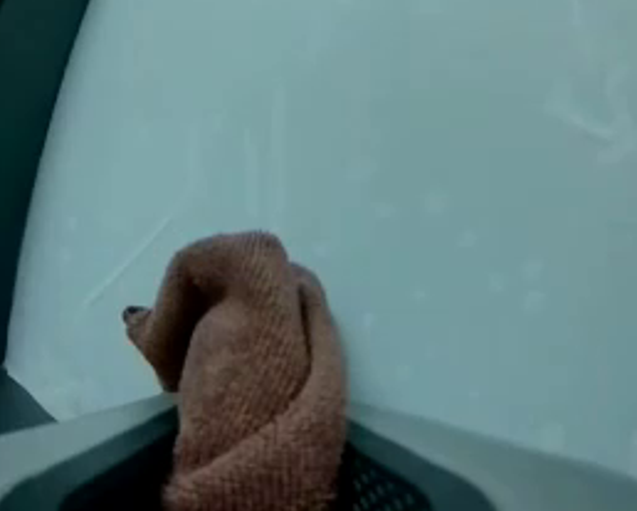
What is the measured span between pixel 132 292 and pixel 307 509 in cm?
10.8

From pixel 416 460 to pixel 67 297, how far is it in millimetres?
173

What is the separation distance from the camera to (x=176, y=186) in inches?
5.43

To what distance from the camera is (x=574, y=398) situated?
0.082 metres

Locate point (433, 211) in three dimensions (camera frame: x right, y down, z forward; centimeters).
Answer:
(3.1, -1.1, 9.9)

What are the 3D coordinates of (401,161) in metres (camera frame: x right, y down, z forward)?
(0.024, -0.026, 0.103)

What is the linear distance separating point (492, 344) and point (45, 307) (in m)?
0.208

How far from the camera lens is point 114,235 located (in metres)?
0.152

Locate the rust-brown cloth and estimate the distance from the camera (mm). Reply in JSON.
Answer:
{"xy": [253, 401], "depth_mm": 82}

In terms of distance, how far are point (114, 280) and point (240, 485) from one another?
112 mm

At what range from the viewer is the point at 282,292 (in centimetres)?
9.3

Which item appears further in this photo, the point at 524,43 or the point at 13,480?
the point at 524,43

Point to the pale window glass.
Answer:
(571, 72)

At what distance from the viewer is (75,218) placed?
16.7cm

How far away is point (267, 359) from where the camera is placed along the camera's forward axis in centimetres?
8.5

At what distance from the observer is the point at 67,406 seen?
0.158 meters

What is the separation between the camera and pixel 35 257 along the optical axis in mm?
182

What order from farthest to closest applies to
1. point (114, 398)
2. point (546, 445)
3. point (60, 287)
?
point (60, 287)
point (114, 398)
point (546, 445)

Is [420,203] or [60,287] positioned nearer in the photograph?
[420,203]
